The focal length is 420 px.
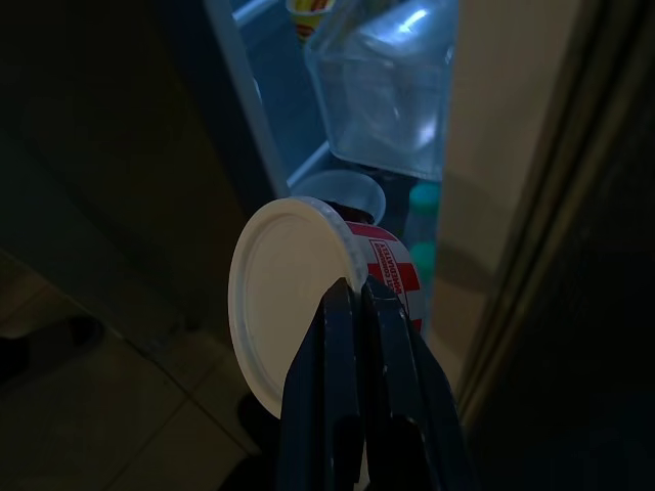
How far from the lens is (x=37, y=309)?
3.186ft

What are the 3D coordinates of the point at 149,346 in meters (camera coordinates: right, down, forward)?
(-0.370, 0.204, 0.842)

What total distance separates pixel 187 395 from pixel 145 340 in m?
0.143

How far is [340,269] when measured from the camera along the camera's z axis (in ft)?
0.400

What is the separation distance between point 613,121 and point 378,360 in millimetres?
78

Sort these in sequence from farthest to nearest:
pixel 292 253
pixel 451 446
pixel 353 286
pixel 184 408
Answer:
pixel 184 408 > pixel 292 253 > pixel 353 286 > pixel 451 446

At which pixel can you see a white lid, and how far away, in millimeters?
(296, 306), 152 millimeters

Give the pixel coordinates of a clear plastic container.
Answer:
(383, 87)

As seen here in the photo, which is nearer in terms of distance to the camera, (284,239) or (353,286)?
(353,286)

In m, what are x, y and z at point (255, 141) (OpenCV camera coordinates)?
(-0.032, -0.044, 0.176)

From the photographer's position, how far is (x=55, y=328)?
87.8cm

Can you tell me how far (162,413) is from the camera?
2.541 feet

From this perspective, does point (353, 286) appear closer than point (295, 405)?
No

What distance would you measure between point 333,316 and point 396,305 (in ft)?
0.045

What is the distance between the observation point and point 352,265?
111mm

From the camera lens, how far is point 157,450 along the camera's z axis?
73.5 cm

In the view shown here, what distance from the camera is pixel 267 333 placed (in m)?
0.164

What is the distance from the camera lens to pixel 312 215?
0.127m
